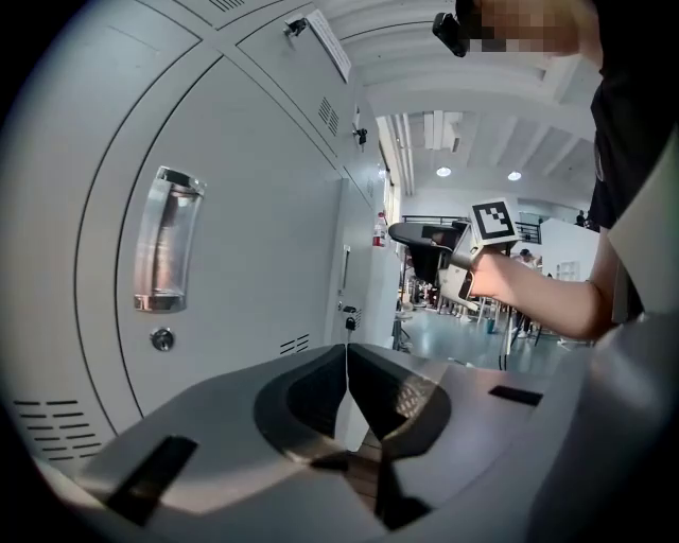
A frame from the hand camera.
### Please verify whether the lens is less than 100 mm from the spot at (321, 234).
no

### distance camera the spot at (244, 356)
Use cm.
14.8

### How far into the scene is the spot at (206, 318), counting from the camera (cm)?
11.3

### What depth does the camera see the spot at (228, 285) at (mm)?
134

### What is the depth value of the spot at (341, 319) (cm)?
36.5

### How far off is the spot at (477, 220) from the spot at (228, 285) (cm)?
30.3

